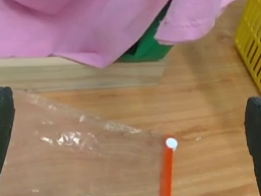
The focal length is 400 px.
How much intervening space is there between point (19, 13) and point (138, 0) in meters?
0.247

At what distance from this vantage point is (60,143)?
50.4 cm

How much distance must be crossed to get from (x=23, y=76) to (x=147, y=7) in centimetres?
18.7

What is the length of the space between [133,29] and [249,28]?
27.7cm

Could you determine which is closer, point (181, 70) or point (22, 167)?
point (22, 167)

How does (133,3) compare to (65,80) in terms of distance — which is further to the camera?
(65,80)

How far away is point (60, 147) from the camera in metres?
0.501

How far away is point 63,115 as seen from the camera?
533 mm

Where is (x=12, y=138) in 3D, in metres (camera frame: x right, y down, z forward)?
(-0.144, 0.049, 0.491)

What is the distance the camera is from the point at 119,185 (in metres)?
0.489

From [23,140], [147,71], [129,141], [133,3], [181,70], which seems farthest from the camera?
[181,70]

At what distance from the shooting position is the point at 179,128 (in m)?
0.571

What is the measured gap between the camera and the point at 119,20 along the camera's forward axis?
47.8cm

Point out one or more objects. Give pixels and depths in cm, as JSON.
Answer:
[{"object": "bag", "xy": [52, 180], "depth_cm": 47.2}]

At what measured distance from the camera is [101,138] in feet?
1.726

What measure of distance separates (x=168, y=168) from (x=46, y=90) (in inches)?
7.67

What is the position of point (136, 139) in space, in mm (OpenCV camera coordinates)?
(8, 54, 540)

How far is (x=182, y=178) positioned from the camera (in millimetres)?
519
